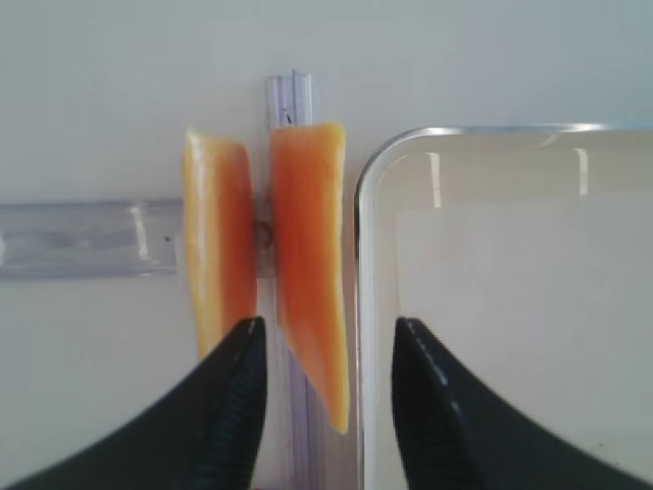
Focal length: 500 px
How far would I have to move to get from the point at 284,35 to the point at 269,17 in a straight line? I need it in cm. About 0.9 cm.
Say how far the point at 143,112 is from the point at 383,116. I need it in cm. Approximately 10.3 cm.
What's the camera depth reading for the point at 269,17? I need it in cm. I'd estimate 20.9 cm.
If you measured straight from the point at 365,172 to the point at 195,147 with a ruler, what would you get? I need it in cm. They're about 10.6 cm apart.
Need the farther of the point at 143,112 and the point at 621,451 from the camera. That would be the point at 621,451.
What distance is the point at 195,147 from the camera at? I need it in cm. Around 12.6 cm.
